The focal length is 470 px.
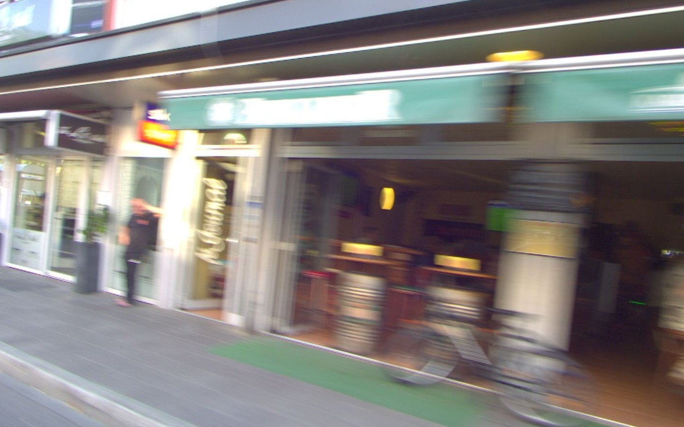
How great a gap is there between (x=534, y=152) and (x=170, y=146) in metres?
4.82

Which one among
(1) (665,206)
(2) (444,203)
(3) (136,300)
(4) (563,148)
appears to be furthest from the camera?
(2) (444,203)

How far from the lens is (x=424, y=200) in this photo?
1434 cm

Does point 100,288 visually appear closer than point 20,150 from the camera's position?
Yes

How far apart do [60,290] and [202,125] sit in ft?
17.3

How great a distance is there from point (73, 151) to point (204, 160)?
2008mm

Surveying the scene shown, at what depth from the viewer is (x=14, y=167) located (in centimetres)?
928

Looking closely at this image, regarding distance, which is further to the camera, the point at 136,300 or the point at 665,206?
the point at 665,206

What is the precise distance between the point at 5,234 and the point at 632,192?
13.3m

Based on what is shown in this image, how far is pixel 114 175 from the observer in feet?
25.3

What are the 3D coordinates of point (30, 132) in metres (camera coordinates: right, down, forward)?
(-6.33, -1.59, 9.45)

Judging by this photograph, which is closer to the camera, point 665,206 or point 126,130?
point 126,130

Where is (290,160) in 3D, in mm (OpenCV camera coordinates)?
(-667, -650, 6049)

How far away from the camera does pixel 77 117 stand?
7.16 m

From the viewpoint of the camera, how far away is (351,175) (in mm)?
11325

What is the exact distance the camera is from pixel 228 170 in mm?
7387

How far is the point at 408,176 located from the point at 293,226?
6510mm

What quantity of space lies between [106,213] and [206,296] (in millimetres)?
2113

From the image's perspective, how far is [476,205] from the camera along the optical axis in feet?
44.6

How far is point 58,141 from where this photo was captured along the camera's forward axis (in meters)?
6.95

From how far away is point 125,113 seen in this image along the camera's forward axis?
7.68m

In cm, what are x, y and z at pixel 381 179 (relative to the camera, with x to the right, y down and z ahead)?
(104, -88, 1292)

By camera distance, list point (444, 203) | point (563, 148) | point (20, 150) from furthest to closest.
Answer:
point (444, 203) > point (20, 150) > point (563, 148)
